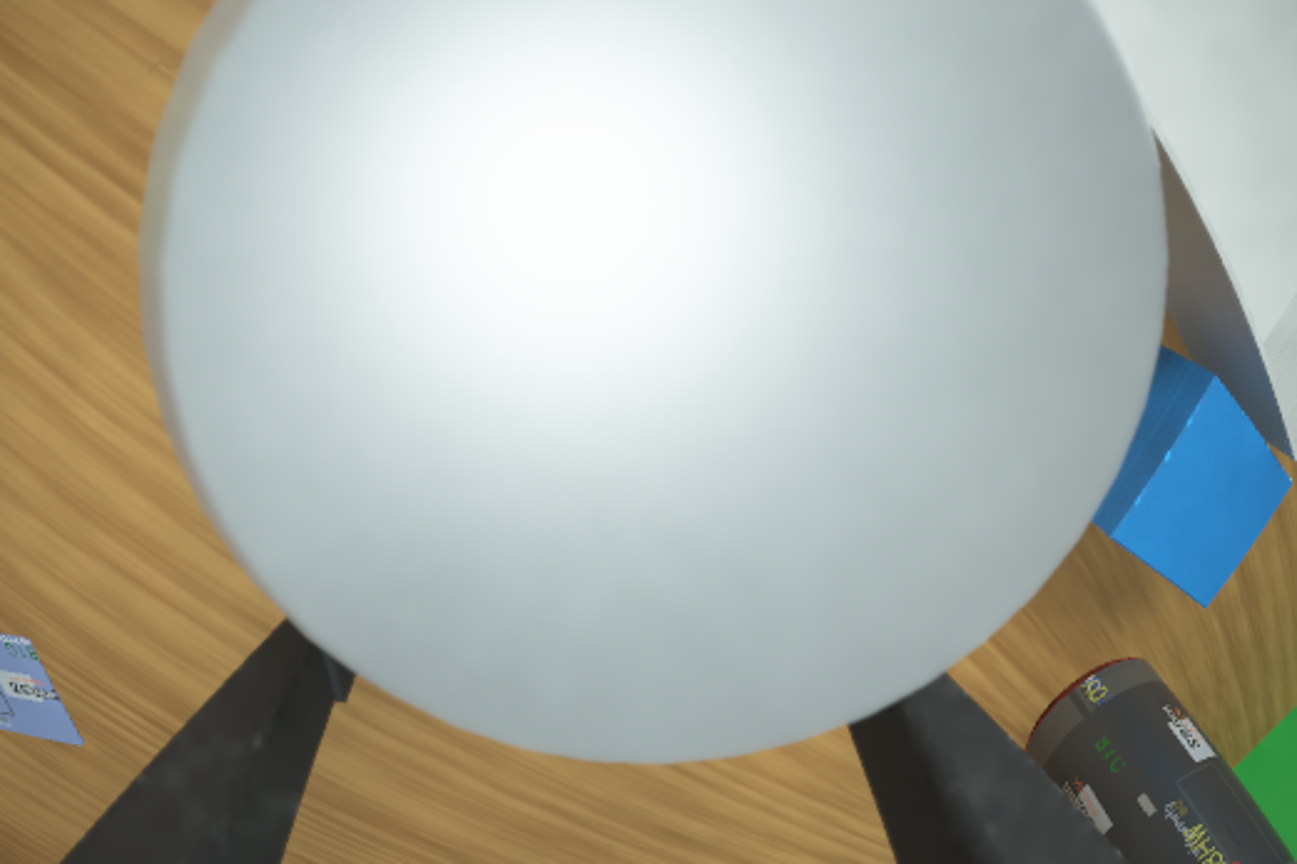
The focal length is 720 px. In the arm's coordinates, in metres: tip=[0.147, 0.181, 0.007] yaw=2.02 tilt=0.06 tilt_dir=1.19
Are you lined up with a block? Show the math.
Block: pixel (1191, 481)
Spot straight below the gripper: (578, 552)
Gap right in the picture ≈ 0.158 m
Gap up in the picture ≈ 0.022 m
Picture right, in the arm's axes = (cos(yaw), sin(yaw)) = (cos(2.02), sin(2.02)) = (-0.434, 0.901)
Picture up, in the arm's axes = (-sin(yaw), cos(yaw)) = (-0.901, -0.434)
Move = gap right × picture right + gap up × picture up = 0.158 × (-0.434, 0.901) + 0.022 × (-0.901, -0.434) = (-0.088, 0.133) m
Goal = tip + move = (0.147, 0.181) + (-0.088, 0.133) = (0.059, 0.314) m
Distance to move = √((-0.088)² + 0.133²) = 0.159 m
Lined up (within 0.02 m)? 0.159 ≥ 0.02, so no
